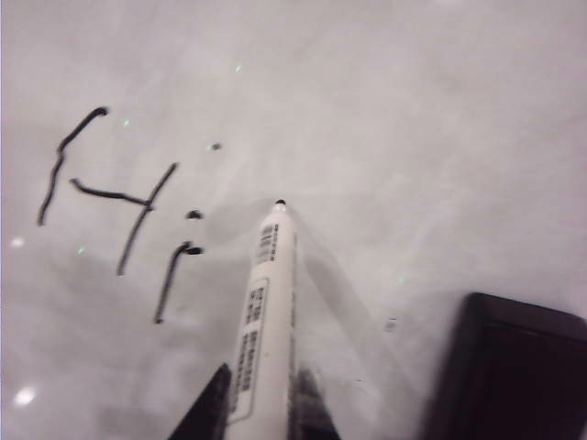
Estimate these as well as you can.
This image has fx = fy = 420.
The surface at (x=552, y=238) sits 17 centimeters from the camera.
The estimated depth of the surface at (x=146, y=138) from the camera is 19 centimeters.
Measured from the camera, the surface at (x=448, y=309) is 18 centimeters away.
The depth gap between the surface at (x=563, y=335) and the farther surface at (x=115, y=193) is 5 centimeters.
